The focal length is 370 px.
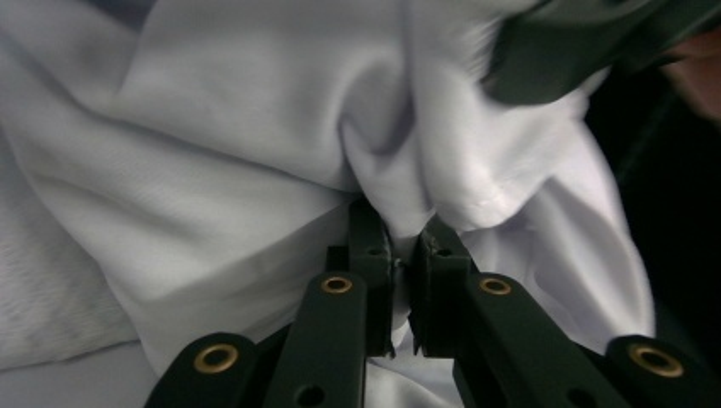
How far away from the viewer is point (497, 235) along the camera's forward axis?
0.397 feet

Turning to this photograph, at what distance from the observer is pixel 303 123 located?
9.4 centimetres

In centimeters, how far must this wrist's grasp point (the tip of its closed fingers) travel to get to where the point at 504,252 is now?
4.0

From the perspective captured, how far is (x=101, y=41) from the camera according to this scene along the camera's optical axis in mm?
81

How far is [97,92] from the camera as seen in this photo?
0.08 meters

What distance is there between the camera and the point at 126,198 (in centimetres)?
7.9

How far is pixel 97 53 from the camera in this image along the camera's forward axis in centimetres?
7.9

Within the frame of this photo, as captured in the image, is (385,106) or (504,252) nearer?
(385,106)

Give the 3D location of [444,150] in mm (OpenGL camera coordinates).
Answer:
(20, 13, -87)

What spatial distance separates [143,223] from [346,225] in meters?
0.05

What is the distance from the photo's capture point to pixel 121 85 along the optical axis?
8.3 centimetres

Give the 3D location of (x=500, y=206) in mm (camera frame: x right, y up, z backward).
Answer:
(32, -1, -84)

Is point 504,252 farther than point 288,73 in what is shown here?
Yes

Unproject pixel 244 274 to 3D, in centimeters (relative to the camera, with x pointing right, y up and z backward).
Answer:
(-3.0, -1.8, -9.3)

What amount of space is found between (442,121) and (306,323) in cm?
5.3

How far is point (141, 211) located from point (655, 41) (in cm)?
10.4

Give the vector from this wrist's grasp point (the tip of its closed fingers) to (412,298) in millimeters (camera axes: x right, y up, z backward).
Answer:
(3, -16, 23)

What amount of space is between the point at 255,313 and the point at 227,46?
0.220 ft

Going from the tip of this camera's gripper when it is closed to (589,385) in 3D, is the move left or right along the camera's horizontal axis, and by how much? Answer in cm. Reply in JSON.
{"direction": "right", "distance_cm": 2.1}

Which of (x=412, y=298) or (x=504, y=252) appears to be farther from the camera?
(x=504, y=252)

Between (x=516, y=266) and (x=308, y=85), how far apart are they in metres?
0.09

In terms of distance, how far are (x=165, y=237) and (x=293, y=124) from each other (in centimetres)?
4.0

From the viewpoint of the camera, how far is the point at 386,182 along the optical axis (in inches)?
3.21

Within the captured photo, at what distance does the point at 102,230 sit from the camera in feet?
0.27

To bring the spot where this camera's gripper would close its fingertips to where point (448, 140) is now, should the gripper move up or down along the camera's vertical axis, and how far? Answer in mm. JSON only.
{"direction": "up", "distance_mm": 22}
